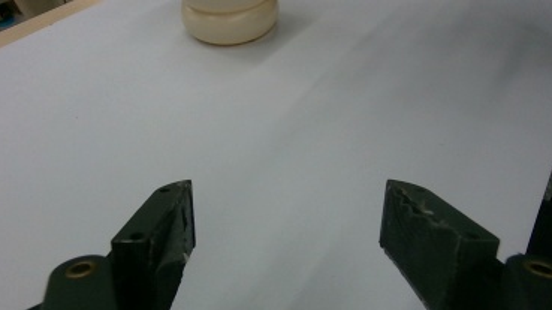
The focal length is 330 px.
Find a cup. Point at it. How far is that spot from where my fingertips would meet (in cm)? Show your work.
Where the fingertips would meet: at (291, 201), depth ≈ 11.4 cm
Cup: at (231, 18), depth ≈ 30.3 cm
Forward = object depth − fingertip depth = 30.3 − 11.4 = 18.9 cm
Right of the fingertips ≈ -4.0 cm
Down from the fingertips ≈ -15.8 cm
Total distance = √(forward² + right² + down²) = √(18.9² + (-4.0)² + (-15.8)²) = 25.0 cm
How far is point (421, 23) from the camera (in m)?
0.350
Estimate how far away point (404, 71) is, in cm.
29.6
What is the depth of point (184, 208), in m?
0.094
